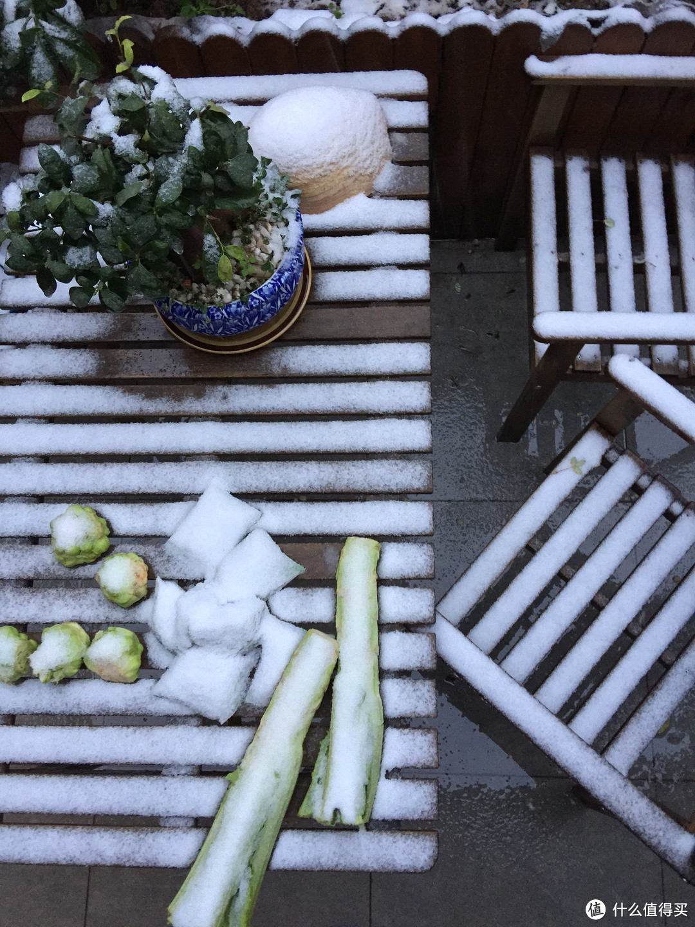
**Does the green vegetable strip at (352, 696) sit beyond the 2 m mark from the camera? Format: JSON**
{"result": false}

